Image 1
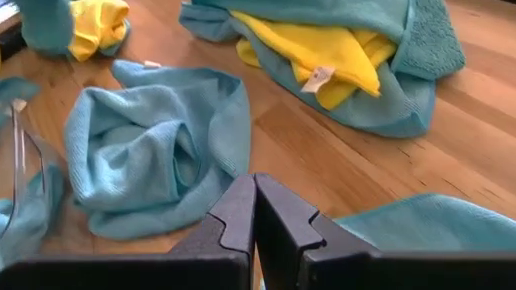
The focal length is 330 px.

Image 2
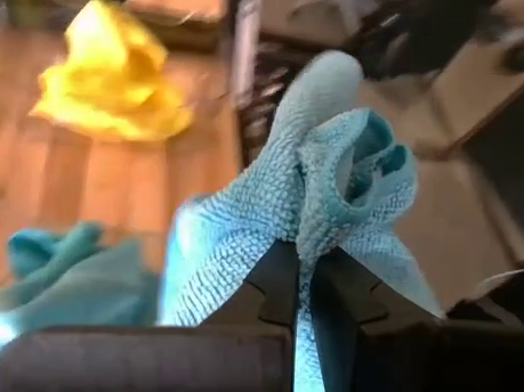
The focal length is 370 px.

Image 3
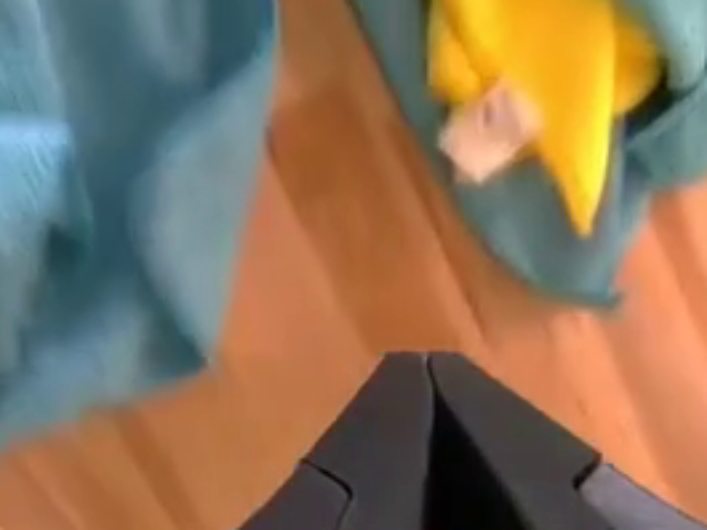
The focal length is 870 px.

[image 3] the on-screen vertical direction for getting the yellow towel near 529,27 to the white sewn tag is down
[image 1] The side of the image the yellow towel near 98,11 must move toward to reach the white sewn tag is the right.
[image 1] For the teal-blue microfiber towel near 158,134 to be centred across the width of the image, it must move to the right.
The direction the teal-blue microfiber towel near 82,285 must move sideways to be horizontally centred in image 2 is right.
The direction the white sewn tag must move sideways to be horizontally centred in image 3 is left.
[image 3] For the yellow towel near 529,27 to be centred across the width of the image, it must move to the left.
